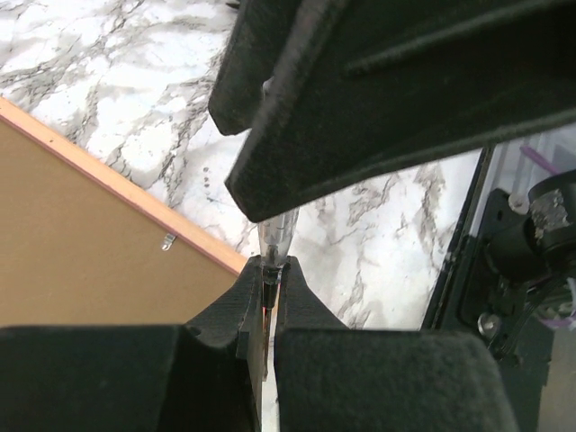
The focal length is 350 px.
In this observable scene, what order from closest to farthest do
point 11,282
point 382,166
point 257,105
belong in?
point 382,166
point 257,105
point 11,282

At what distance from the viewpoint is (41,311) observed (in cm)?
26.8

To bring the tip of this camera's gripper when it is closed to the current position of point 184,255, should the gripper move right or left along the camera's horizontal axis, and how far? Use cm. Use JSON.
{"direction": "left", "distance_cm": 8.8}

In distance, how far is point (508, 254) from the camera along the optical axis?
14.77 inches

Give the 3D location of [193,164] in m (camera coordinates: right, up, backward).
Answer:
(-0.102, 0.058, -0.367)

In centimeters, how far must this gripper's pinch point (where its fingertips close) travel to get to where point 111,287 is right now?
20.1

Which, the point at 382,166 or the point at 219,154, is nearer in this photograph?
the point at 382,166

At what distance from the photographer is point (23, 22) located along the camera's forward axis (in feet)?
1.266

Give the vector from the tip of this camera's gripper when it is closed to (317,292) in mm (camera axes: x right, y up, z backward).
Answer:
(32, -51, -195)

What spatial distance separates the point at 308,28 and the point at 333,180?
0.030 metres

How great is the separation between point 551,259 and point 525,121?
313 millimetres

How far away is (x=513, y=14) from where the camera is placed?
6.0 centimetres

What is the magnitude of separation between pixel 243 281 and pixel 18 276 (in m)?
0.257

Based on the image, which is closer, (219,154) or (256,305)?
(256,305)

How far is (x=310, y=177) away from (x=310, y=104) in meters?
0.016

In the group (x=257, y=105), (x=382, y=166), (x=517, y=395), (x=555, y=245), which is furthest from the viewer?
(x=517, y=395)

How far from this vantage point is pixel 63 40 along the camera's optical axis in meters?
0.390

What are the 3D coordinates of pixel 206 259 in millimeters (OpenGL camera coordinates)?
(-76, -35, -318)

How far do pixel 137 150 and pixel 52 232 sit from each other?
11.2 cm

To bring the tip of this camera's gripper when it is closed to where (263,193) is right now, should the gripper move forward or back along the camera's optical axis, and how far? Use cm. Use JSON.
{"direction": "back", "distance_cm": 7.4}

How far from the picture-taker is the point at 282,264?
0.129 m

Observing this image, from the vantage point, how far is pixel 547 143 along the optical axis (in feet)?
1.760

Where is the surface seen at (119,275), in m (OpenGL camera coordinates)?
(-0.144, -0.046, -0.293)

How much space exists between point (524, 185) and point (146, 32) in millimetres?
536

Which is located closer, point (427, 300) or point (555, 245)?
point (555, 245)

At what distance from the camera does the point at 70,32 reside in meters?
0.397

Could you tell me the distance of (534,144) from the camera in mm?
527
